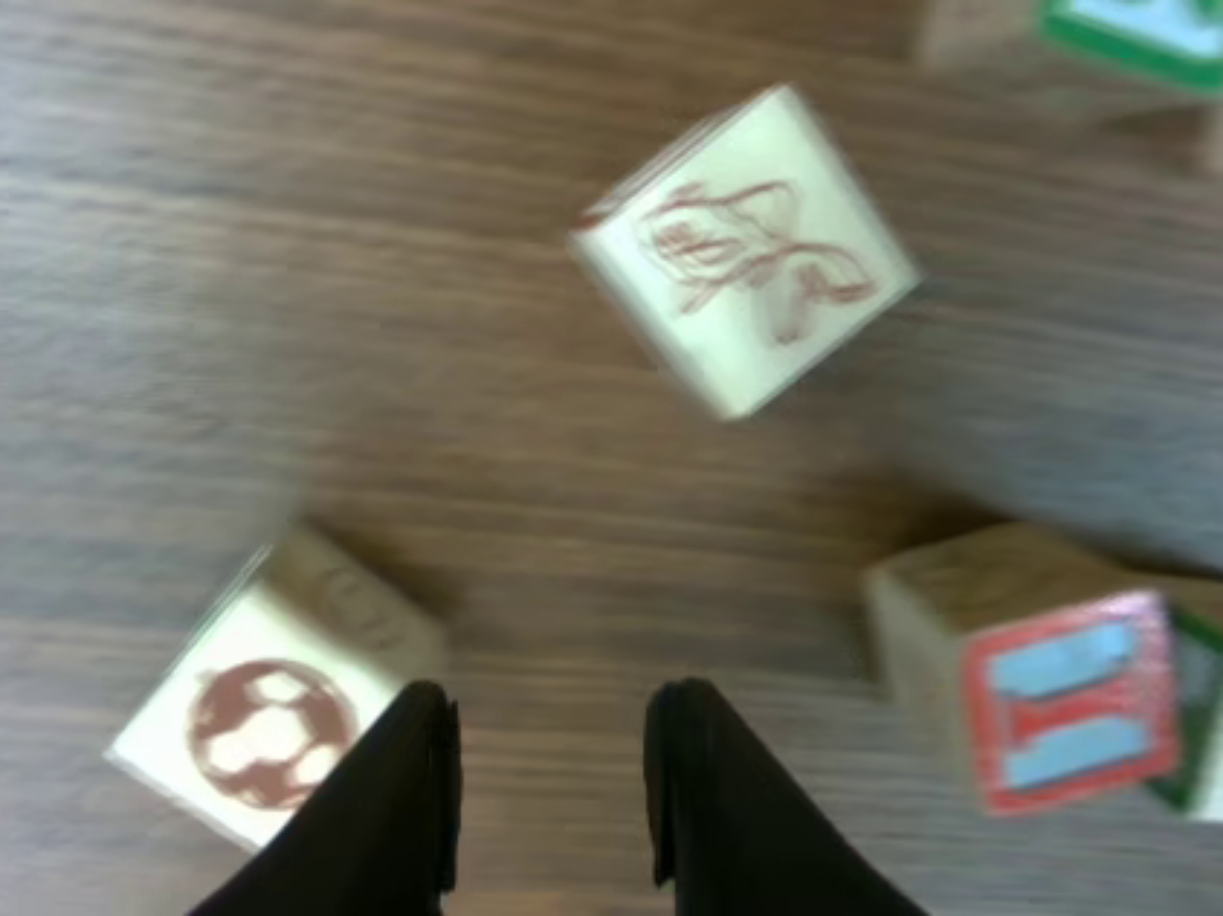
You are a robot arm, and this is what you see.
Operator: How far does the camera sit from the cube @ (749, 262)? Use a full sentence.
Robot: The distance between the lens and the cube @ (749, 262) is 11.7 centimetres.
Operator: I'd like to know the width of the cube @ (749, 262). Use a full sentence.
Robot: The physical width of the cube @ (749, 262) comes out to 3.2 centimetres.
